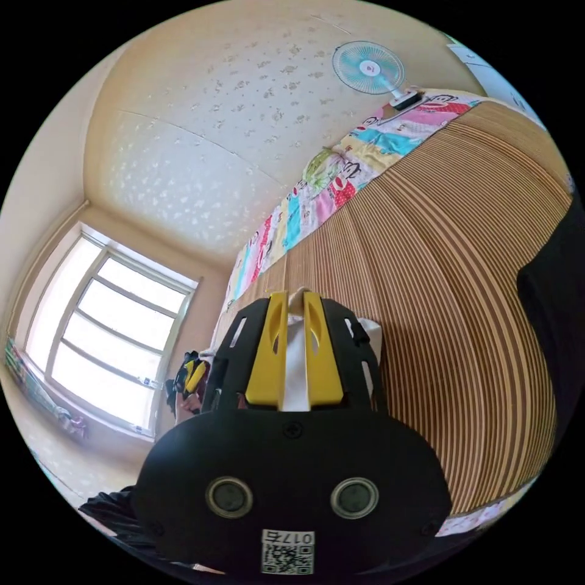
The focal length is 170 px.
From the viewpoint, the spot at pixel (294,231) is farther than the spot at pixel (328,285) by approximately 37.1 cm.
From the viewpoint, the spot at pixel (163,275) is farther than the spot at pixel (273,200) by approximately 41.4 cm.
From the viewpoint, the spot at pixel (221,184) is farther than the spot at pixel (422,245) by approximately 90.0 cm.
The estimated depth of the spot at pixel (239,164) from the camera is 103.2 cm.
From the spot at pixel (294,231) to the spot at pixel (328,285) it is 48.7 cm.
